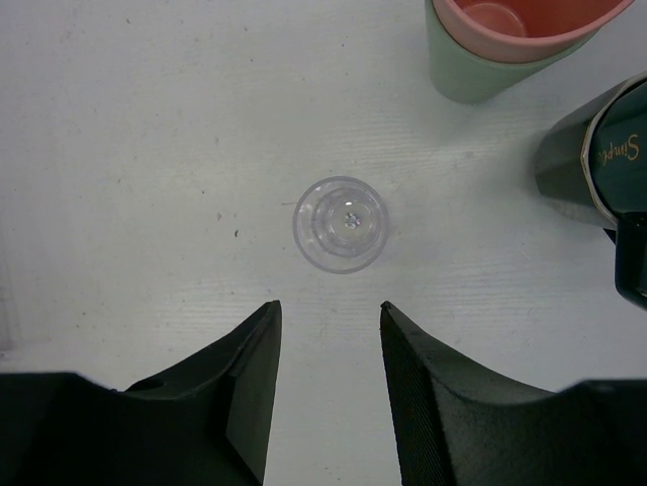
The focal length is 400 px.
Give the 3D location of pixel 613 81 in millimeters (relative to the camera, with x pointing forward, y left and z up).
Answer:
(283, -203, 121)

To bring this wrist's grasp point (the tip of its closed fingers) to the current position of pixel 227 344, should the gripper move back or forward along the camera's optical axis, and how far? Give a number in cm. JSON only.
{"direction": "back", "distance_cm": 4.8}

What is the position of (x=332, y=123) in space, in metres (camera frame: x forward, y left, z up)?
(0.320, 0.000, 0.102)

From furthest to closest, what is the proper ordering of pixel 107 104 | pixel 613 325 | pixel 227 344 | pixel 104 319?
pixel 104 319
pixel 107 104
pixel 613 325
pixel 227 344

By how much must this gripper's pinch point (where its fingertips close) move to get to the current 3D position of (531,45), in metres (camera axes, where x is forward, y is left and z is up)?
(0.002, -0.079, 0.097)

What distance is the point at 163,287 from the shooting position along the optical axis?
1.188ft

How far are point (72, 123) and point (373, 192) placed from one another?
28.1 centimetres

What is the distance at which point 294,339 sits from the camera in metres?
0.35

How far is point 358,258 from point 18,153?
0.33 m

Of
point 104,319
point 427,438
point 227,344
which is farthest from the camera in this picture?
point 104,319

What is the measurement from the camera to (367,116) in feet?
1.03

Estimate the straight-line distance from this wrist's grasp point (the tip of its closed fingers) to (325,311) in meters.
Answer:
0.19

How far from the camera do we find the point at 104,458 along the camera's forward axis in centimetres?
4.3

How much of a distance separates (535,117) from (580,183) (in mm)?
116

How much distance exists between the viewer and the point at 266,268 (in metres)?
0.34

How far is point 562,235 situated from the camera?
0.30 m

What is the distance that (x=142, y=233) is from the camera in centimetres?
35.9

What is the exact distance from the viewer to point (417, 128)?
31.0 cm

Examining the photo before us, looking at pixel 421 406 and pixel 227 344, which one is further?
pixel 227 344

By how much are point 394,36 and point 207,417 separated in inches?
12.38

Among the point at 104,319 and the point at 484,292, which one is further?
the point at 104,319

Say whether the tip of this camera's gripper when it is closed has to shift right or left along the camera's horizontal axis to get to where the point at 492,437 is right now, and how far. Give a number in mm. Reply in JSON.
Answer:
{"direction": "right", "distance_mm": 21}

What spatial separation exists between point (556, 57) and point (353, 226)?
0.611 ft

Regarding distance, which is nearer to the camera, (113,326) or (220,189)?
(220,189)

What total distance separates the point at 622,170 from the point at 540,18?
14.8cm

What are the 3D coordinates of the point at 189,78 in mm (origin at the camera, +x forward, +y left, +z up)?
(335, 121, 145)

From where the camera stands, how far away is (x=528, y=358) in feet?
1.04
